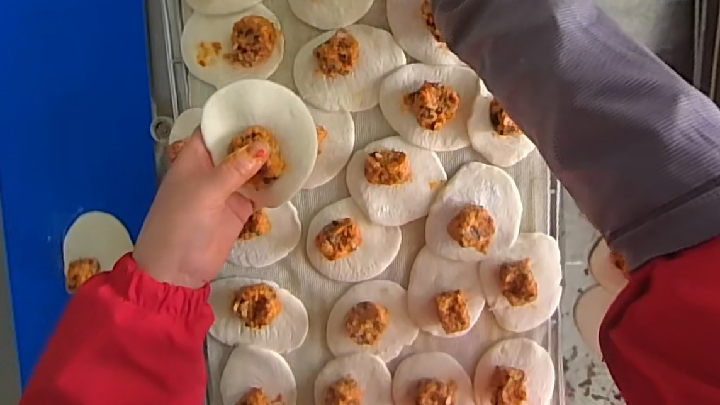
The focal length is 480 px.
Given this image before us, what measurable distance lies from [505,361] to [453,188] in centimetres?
20.1

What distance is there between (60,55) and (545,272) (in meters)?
0.62

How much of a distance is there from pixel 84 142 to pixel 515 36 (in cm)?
56.7

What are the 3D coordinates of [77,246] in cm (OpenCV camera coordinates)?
(-34.6, 5.4, 58.1)

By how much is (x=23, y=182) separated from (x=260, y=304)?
35.6 cm

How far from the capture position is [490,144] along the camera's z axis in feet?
1.63

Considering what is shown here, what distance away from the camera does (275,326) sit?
534 millimetres

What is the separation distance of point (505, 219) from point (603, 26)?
0.23 m

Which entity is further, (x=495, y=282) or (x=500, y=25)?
(x=495, y=282)

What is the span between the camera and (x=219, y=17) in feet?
1.63

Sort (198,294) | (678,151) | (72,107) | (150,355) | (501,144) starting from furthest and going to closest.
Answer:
1. (72,107)
2. (501,144)
3. (198,294)
4. (150,355)
5. (678,151)

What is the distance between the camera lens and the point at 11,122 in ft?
1.91

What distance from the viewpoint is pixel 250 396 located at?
528 millimetres

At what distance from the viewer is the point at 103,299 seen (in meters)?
0.31

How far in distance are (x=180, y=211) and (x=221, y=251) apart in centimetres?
5.4

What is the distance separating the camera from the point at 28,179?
23.76 inches

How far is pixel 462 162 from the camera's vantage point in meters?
0.50

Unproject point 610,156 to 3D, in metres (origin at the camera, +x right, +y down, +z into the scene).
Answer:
(0.159, -0.029, 0.302)

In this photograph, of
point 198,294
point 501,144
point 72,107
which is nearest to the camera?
point 198,294

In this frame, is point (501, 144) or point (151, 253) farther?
point (501, 144)

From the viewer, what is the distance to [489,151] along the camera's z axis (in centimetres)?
49.9

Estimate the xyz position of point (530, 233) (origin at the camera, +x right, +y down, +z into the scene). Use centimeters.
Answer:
(18.0, 3.2, 50.4)

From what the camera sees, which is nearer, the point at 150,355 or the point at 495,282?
the point at 150,355
